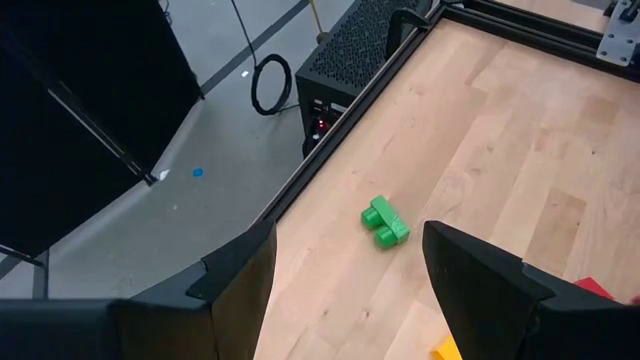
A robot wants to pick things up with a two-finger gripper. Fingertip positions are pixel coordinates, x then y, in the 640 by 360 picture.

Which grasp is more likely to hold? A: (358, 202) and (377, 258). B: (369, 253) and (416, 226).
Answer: B

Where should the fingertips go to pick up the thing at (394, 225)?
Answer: [[364, 237], [399, 214]]

